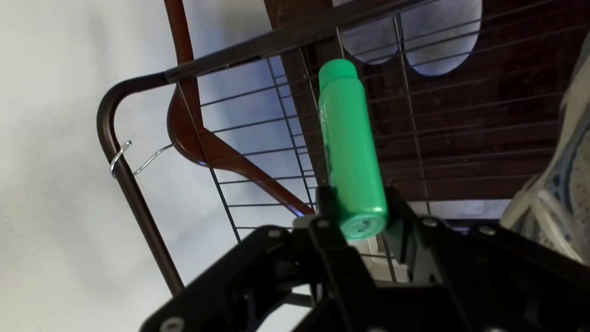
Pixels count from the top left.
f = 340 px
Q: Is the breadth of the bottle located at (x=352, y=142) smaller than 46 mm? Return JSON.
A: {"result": true}
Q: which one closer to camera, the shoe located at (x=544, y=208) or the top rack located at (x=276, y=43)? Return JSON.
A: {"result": "shoe"}
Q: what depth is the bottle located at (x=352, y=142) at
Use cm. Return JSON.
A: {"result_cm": 16.1}
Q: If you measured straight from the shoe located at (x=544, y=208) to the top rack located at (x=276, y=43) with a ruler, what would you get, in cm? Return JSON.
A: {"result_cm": 22.1}
